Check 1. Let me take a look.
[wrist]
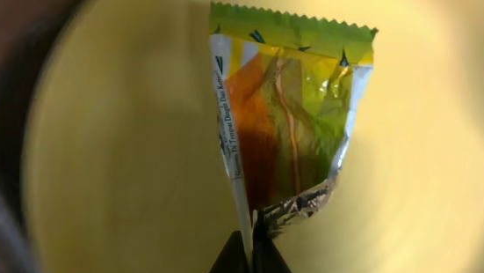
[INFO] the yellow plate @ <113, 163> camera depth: 11.2 cm
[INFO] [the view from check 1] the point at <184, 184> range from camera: 11.4 cm
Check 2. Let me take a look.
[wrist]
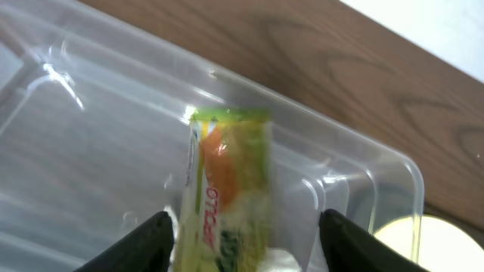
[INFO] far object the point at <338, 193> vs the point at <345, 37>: the point at <345, 37>
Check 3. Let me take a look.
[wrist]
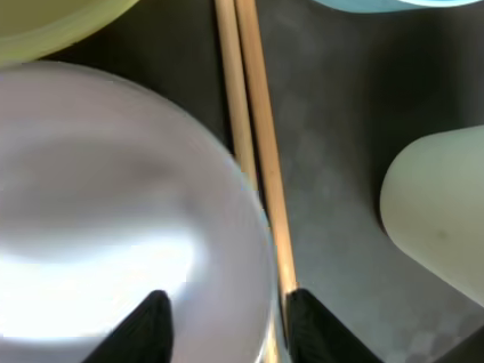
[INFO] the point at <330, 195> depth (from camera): 16.4 cm
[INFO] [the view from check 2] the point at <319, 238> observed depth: 23.4 cm
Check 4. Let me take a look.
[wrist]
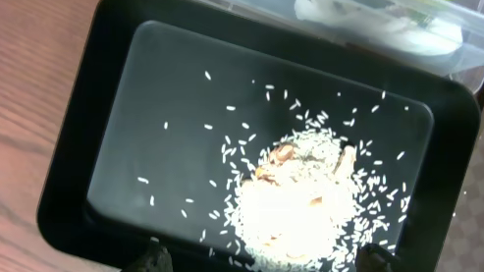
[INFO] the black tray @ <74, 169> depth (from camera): 23.8 cm
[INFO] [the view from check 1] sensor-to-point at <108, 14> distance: 11.0 cm
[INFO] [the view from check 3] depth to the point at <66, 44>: 11.4 cm
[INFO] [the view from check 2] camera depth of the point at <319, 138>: 26.4 cm
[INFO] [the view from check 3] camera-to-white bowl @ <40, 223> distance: 11.8 cm
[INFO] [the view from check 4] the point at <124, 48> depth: 25.2 cm
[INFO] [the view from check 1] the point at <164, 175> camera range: 11.5 cm
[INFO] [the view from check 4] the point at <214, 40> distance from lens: 25.3 cm
